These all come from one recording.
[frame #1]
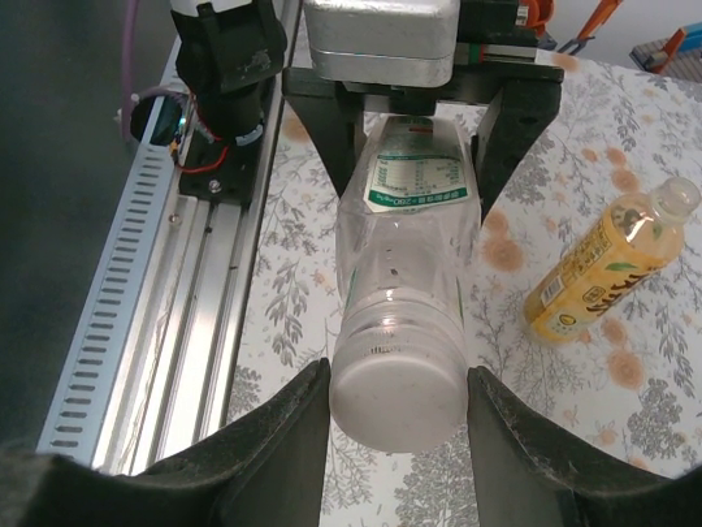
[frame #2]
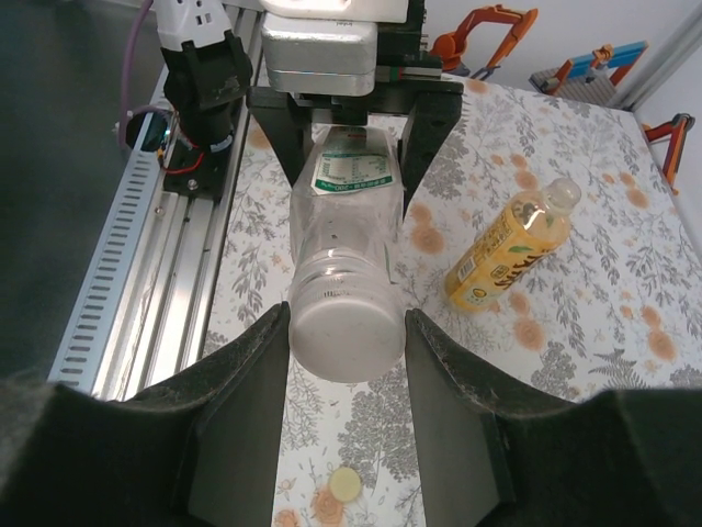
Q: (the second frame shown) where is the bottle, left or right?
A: right
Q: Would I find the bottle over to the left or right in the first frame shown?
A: right
